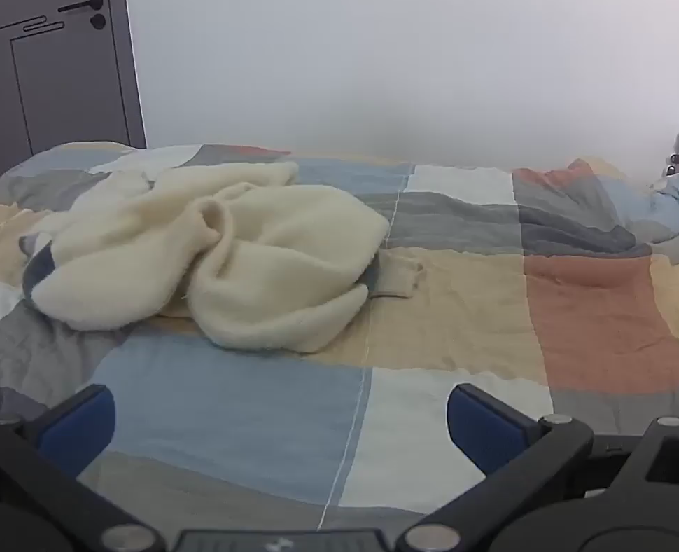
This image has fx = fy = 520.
distance from camera to point (358, 49)? Give it in centimetres.
130.7

depth check: point (554, 51) vs point (5, 312), which is farther
point (554, 51)

Estimate the true distance between point (358, 49) and point (630, 288). Give it in centimetres.
99.8

What's the distance from my viewpoint to point (298, 260)? Give it in centimetres.
54.0

